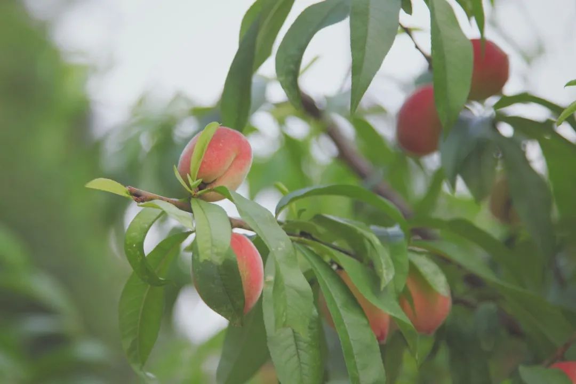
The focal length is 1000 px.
1. So how far away from us is the green leaf at <286, 265> in this picture? In millimeters, please.
668 millimeters
